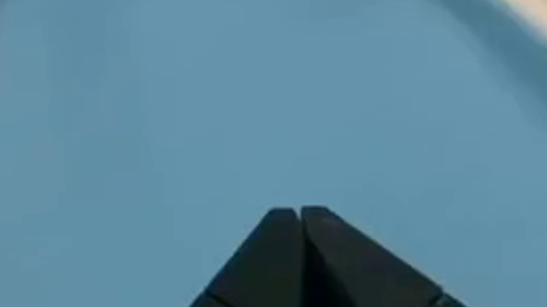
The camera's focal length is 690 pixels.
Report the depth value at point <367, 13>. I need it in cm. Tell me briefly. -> Point <367, 13> has a depth from the camera of 46.9 centimeters.
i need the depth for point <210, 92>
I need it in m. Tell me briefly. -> Point <210, 92> lies at roughly 0.380 meters from the camera.
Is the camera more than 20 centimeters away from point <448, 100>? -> Yes
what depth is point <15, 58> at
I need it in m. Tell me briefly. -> Seen from the camera, point <15, 58> lies at a depth of 0.400 meters.
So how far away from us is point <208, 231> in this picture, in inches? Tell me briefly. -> Looking through the camera, point <208, 231> is about 11.5 inches away.
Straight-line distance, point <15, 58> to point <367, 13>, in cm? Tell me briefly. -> Straight-line distance, point <15, 58> to point <367, 13>: 23.2 centimeters.
